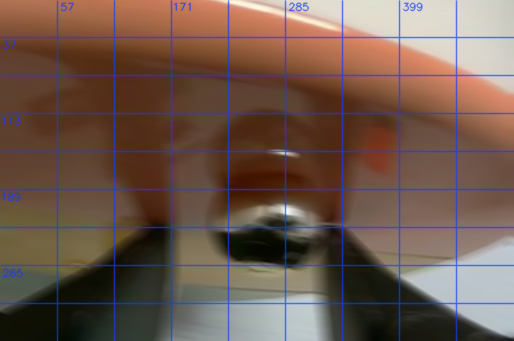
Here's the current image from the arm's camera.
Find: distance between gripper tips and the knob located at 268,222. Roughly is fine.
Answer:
3 centimeters
